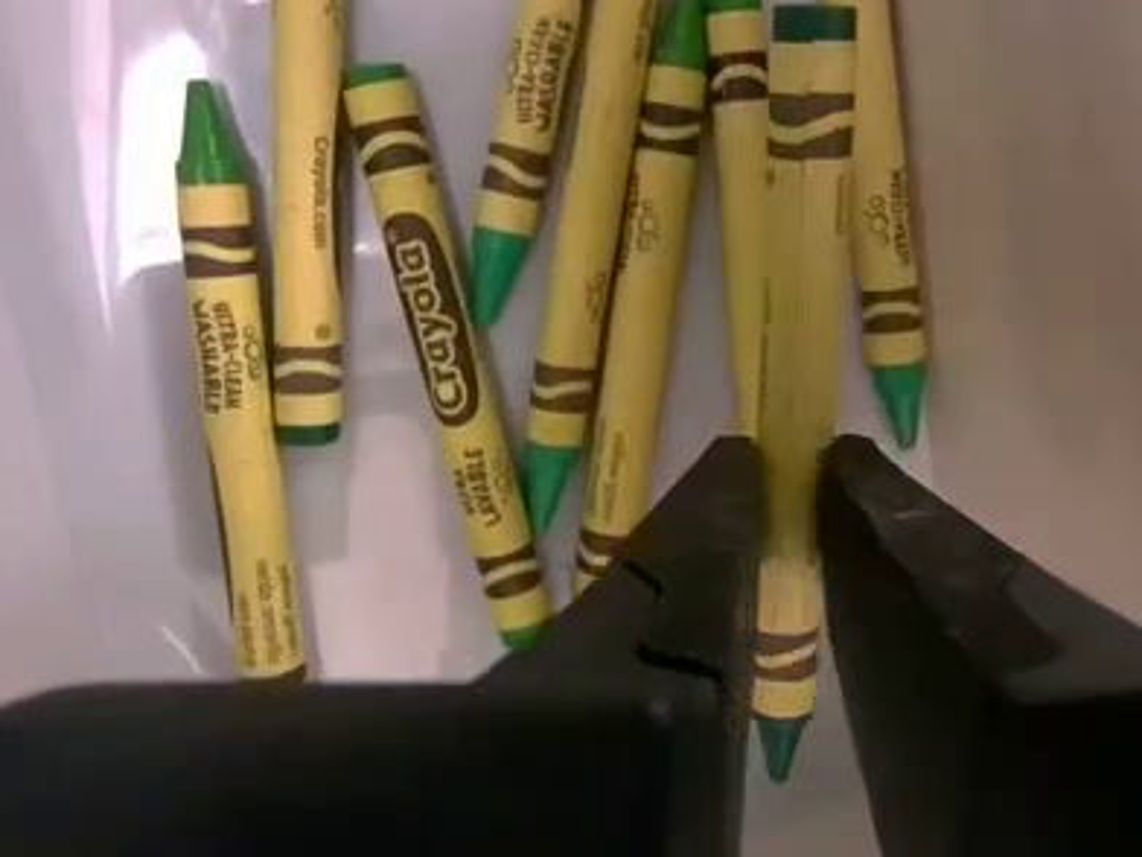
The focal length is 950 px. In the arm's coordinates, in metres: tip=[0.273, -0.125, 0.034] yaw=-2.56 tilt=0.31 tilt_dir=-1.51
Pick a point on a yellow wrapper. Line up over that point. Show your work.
Yellow wrapper: pixel (805, 365)
Going straight down, the gripper lands at: (751, 434)
Gap right in the picture ~ -0.002 m
Gap up in the picture ~ 0.016 m
Picture right, in the arm's axes = (cos(yaw), sin(yaw)) = (cos(-2.56), sin(-2.56)) = (-0.836, -0.549)
Picture up, in the arm's axes = (-sin(yaw), cos(yaw)) = (0.549, -0.836)
Move = gap right * picture right + gap up * picture up = -0.002 * (-0.836, -0.549) + 0.016 * (0.549, -0.836) = (0.010, -0.012) m
Target = tip + move = (0.273, -0.125) + (0.010, -0.012) = (0.283, -0.137) m
Distance to move = sqrt(0.010**2 + (-0.012)**2) = 0.016 m
Lined up already (within 0.02 m)? 0.016 < 0.02, so yes
